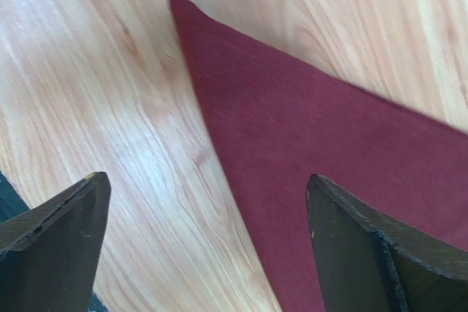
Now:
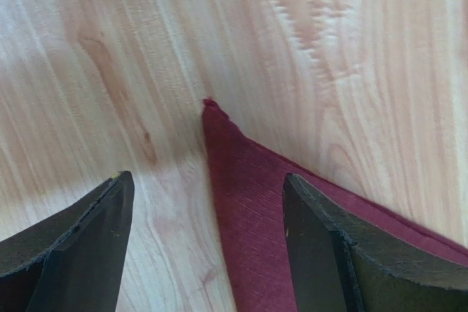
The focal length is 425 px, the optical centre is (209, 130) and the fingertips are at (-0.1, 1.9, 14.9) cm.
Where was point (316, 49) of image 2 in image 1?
out of view
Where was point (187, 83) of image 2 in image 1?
out of view
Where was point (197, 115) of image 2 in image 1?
[167, 8]
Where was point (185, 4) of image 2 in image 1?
out of view
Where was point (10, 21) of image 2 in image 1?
out of view
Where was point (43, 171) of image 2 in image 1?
[43, 67]
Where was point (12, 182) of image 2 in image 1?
[20, 80]
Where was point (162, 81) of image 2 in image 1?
out of view
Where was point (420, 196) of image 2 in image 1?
[393, 74]
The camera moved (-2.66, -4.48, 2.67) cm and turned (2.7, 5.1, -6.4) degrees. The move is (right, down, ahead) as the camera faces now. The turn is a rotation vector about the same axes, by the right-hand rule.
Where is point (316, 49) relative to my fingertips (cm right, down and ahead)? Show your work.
In image 1: out of view, so can't triangulate
Depth ≈ 18.2 cm
Right of the camera = (x − centre x) × depth ÷ focal length = (316 − 209) × 18.2 ÷ 425 = 4.6 cm
Down from the camera = (y − centre y) × depth ÷ focal length = (49 − 130) × 18.2 ÷ 425 = -3.5 cm
Offset = (right, down, depth) − fingertips = (4.6, -3.5, 18.2) − (-0.1, 1.9, 14.9) = (4.7, -5.4, 3.3) cm
If I closed now, would that point be between the fingertips? no
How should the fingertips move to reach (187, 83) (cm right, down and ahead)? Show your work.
In image 1: out of view, so can't triangulate
Depth ≈ 16.9 cm
Right of the camera = (x − centre x) × depth ÷ focal length = (187 − 209) × 16.9 ÷ 425 = -0.9 cm
Down from the camera = (y − centre y) × depth ÷ focal length = (83 − 130) × 16.9 ÷ 425 = -1.9 cm
Offset = (right, down, depth) − fingertips = (-0.9, -1.9, 16.9) − (-0.1, 1.9, 14.9) = (-0.8, -3.8, 2.0) cm
If I closed now, would that point be between the fingertips? no
